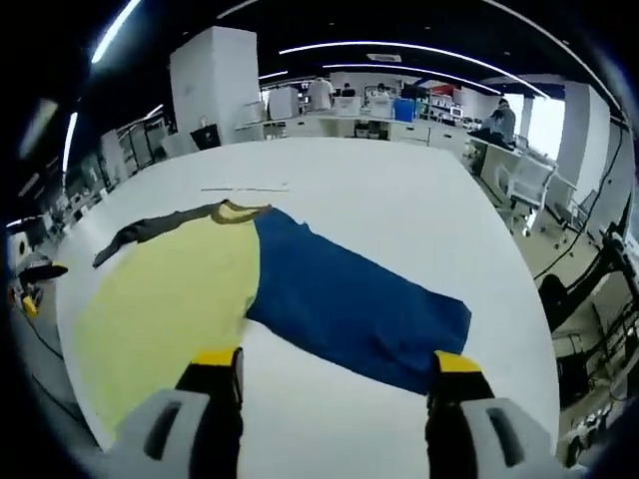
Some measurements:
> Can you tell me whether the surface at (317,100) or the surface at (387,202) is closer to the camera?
the surface at (387,202)
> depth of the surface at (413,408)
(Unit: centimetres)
around 13 cm
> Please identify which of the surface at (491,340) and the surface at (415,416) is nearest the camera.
the surface at (415,416)
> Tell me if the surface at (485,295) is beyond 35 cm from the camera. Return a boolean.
false
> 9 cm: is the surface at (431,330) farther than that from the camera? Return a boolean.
true
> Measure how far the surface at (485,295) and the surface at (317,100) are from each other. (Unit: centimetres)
around 437 cm
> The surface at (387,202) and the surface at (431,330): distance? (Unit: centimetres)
around 26 cm
